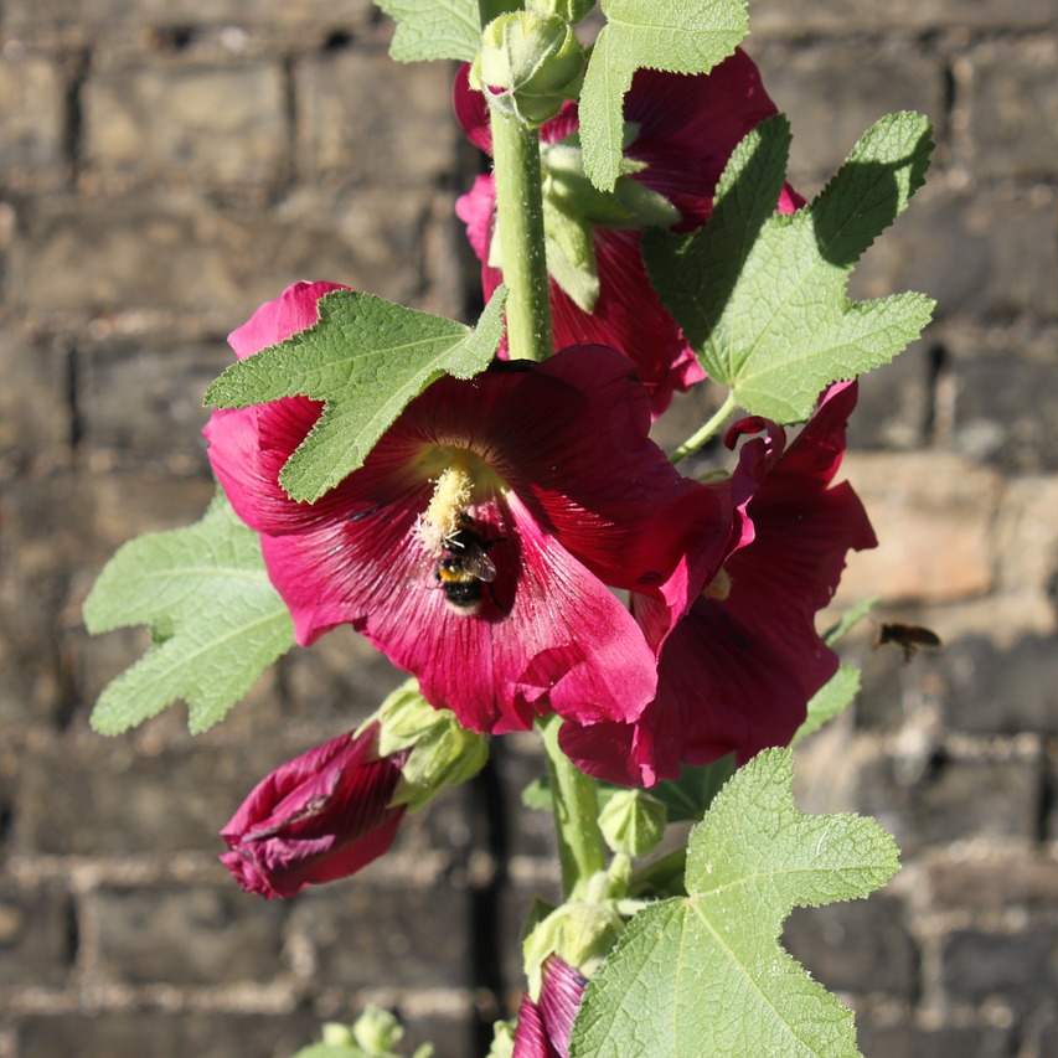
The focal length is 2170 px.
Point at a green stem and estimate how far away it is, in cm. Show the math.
Position in the image: (520, 236)
Opposite edges: (504, 108), (532, 360)
Apparent span = sqrt((532 - 504)^2 + (360 - 108)^2) = 254 px
Real span: about 5.2 cm
Depth = focal length * real span / apparent span = 2170 * 5.2 / 254 = 44.4 cm
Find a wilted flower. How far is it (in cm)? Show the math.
Position in the image: (746, 612)
Opposite edges: (650, 784), (856, 386)
Apparent span = sqrt((856 - 650)^2 + (784 - 386)^2) = 448 px
Real span: about 9.7 cm
Depth = focal length * real span / apparent span = 2170 * 9.7 / 448 = 47.0 cm
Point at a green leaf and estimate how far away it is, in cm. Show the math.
Position in the image: (736, 934)
Opposite edges: (640, 1056), (827, 816)
Apparent span = sqrt((827 - 640)^2 + (1056 - 816)^2) = 304 px
Real span: about 6.3 cm
Depth = focal length * real span / apparent span = 2170 * 6.3 / 304 = 45.0 cm
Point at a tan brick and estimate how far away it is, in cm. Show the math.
Position in the image: (217, 253)
Opposite edges: (10, 269), (423, 241)
Apparent span = sqrt((423 - 10)^2 + (269 - 241)^2) = 414 px
Real span: about 21.3 cm
Depth = focal length * real span / apparent span = 2170 * 21.3 / 414 = 111.6 cm
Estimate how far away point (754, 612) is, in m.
0.476
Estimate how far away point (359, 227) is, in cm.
111.6
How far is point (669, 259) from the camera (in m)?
0.466
